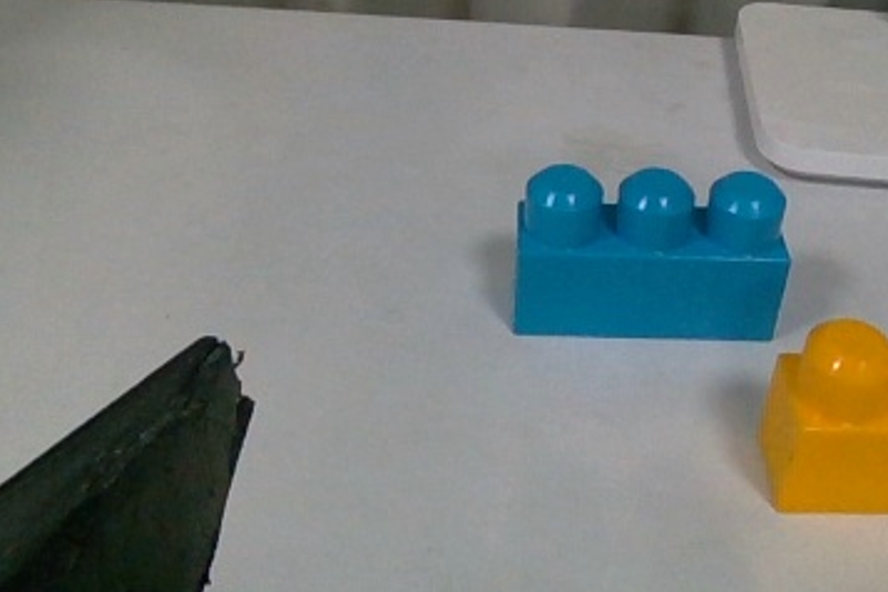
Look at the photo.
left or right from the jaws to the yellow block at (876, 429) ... Right.
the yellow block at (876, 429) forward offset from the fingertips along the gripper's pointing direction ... 13.2 centimetres.
